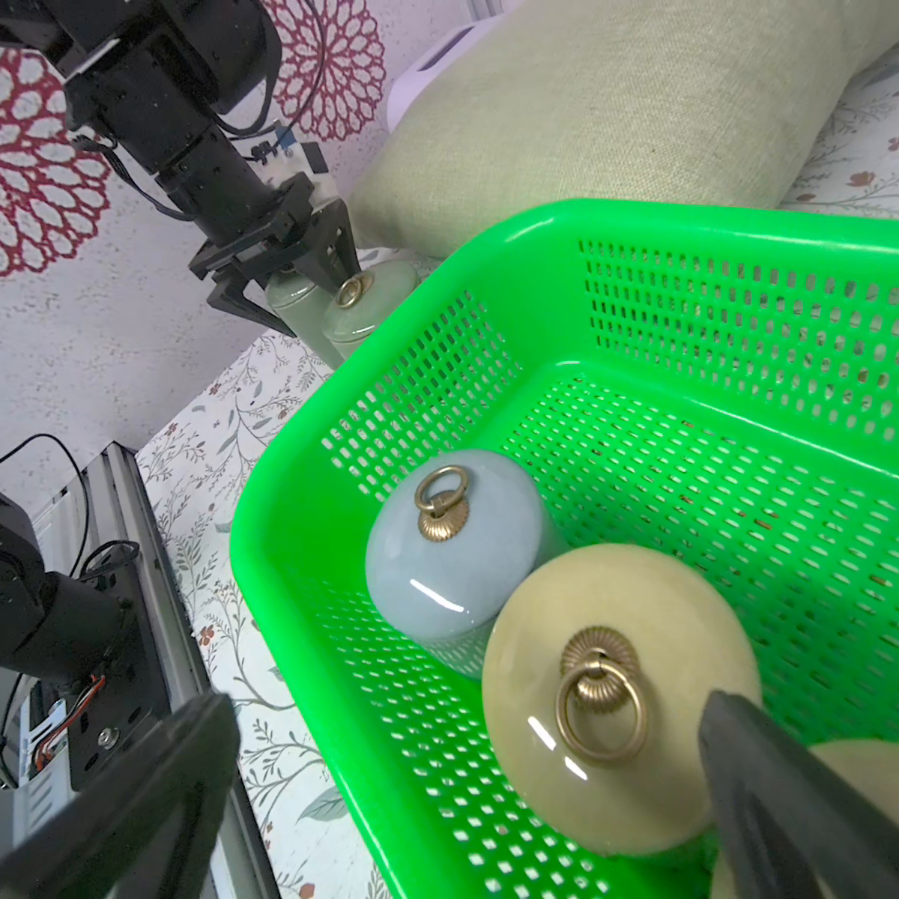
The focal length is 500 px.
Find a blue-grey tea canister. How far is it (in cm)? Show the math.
Location: (456, 545)
Opposite edges: (404, 633), (517, 463)
Size in the image = sqrt((517 - 404)^2 + (633 - 463)^2) = 204 px
Physical size ≈ 7.6 cm
Depth = focal length * physical size / size in the image = 500 * 7.6 / 204 = 18.6 cm
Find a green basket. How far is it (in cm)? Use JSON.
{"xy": [767, 226], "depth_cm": 21.6}
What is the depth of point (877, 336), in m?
0.20
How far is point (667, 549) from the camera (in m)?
0.26
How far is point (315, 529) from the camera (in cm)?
28.1
